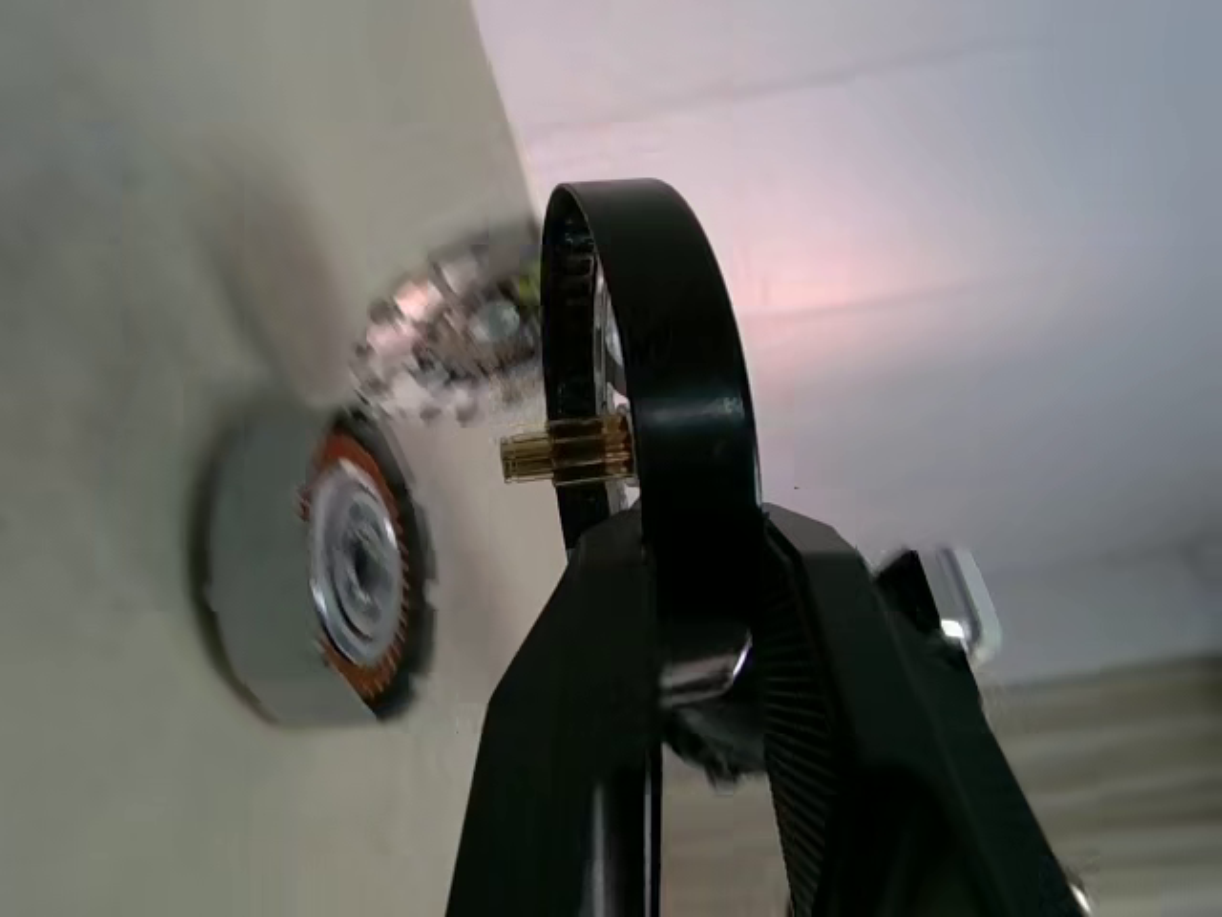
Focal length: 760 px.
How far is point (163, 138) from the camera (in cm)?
19.0
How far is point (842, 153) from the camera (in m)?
0.838
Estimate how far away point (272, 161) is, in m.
0.247
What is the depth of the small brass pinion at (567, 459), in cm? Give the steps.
Actual size ≈ 1.1 cm
Opposite edges: (562, 420), (571, 487)
Apparent size = √((571 - 562)² + (487 - 420)²) = 68 px
Distance = focal length · actual size / apparent size = 760 · 1.1 / 68 = 12.3 cm
